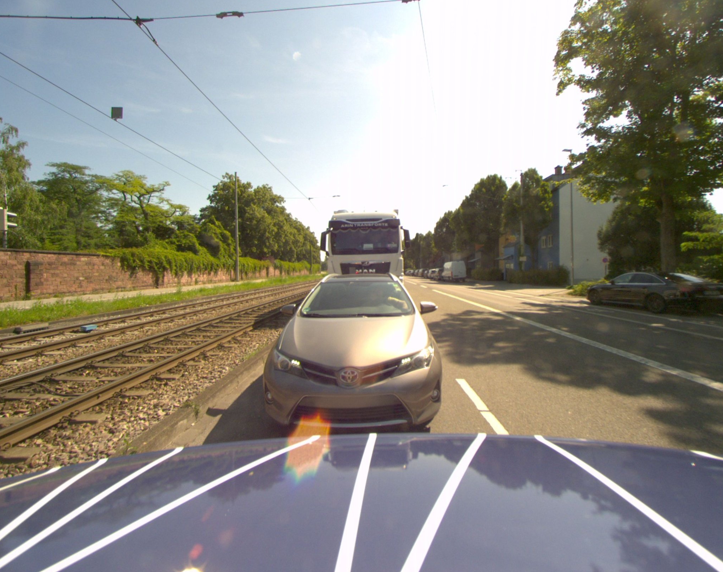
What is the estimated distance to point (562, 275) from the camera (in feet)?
97.1

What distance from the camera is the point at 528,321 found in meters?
9.45

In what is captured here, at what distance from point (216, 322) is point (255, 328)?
1670 mm

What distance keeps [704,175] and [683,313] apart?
6.65m

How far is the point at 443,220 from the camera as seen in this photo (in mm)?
61230

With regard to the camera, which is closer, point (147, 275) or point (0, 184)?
point (147, 275)

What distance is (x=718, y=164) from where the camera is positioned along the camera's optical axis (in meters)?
12.3

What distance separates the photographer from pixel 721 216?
49.4ft

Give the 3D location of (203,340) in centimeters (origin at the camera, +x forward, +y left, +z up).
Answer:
(810, 386, -131)

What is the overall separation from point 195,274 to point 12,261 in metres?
13.2

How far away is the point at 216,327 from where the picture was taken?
9844 millimetres

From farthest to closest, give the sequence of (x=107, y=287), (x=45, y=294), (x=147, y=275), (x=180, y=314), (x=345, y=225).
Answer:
(x=147, y=275) → (x=107, y=287) → (x=45, y=294) → (x=180, y=314) → (x=345, y=225)

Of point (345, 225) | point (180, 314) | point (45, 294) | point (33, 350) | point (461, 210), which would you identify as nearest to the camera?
point (33, 350)

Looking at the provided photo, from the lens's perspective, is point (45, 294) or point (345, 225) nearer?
point (345, 225)

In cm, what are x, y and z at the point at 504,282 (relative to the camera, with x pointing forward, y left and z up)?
(3329, -1501, 36)

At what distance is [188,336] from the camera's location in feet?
27.6

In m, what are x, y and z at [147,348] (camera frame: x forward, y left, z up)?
(6.97, 4.46, -1.30)

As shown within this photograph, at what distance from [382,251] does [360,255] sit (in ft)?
2.31

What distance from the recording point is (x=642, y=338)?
7.24 m

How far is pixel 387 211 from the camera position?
12.0m

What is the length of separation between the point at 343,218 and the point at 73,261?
568 inches

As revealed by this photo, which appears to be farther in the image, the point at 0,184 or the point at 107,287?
the point at 0,184

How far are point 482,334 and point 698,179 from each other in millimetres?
12792
